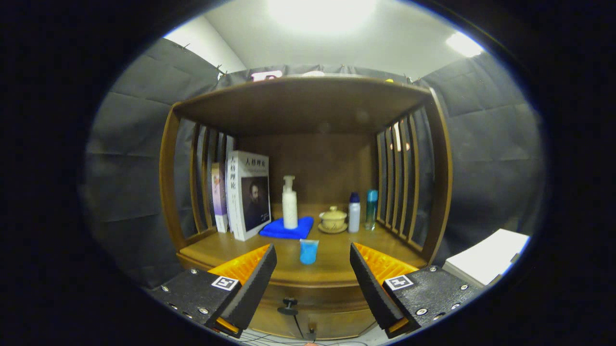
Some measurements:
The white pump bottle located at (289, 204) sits 45.5 centimeters from the camera.
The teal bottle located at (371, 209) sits 45.3 centimeters from the camera.
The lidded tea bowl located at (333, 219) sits 42.7 centimeters from the camera.
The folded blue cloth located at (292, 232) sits 41.1 centimeters from the camera.
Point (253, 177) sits 42.2 centimeters from the camera.
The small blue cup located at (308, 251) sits 28.2 centimeters from the camera.
